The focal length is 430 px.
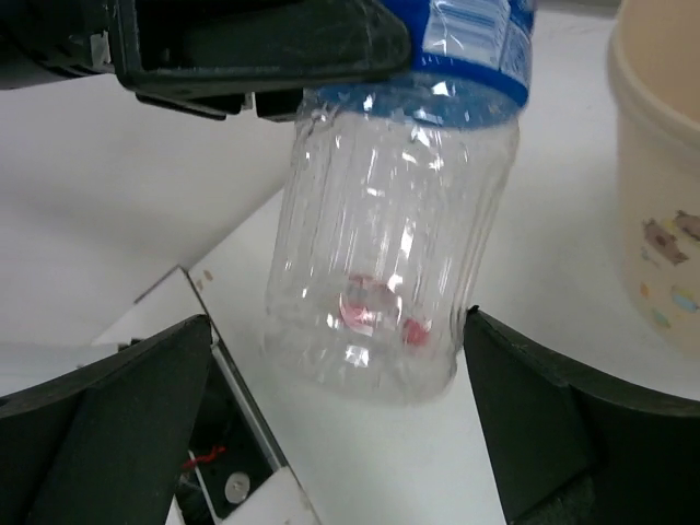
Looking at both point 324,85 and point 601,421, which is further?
point 324,85

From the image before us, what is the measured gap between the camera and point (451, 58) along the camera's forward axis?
12.0 cm

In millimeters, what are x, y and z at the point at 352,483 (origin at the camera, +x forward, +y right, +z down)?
(400, 1, 203)

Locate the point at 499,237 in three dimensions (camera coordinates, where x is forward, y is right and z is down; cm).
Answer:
(47.7, 16.2, -3.1)

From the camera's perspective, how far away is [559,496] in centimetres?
8.0

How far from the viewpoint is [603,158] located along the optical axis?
47.5 cm

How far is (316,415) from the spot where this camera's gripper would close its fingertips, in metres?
0.337

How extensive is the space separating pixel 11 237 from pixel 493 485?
63.3cm

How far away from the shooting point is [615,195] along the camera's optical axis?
44.4 cm

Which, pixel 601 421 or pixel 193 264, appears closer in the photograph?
pixel 601 421

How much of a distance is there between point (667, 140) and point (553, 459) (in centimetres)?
17.5

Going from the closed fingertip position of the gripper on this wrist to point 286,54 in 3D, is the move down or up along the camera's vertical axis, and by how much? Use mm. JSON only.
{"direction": "up", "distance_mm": 81}

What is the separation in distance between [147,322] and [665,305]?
648 mm

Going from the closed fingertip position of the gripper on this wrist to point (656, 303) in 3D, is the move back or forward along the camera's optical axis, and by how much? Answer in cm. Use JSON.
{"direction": "forward", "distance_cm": 15.7}

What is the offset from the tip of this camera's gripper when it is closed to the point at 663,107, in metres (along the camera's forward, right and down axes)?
(0.038, 0.142, -0.088)

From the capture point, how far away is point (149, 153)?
0.592 m

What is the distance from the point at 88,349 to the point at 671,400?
432 millimetres

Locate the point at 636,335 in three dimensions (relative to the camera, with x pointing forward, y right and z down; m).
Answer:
(0.365, 0.242, 0.059)

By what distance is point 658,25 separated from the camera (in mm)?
264

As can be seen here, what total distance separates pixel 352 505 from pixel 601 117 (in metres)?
0.505

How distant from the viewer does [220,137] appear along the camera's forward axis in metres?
0.632

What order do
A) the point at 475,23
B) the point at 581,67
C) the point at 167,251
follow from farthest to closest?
the point at 167,251 > the point at 581,67 > the point at 475,23

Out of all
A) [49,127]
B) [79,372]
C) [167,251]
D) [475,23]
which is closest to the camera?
[79,372]

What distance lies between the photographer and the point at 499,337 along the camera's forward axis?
114 millimetres

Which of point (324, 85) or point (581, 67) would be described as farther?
point (581, 67)

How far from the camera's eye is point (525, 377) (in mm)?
94

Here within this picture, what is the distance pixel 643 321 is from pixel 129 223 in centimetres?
63.9
